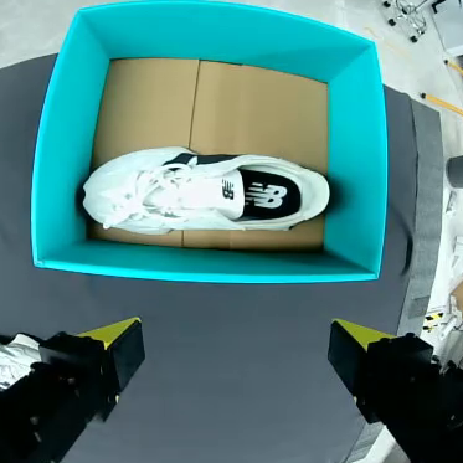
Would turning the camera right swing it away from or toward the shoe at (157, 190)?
Away from.
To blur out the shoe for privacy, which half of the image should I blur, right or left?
Left.
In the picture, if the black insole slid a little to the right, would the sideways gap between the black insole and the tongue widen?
Yes.
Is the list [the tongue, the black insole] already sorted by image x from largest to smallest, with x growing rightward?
No.
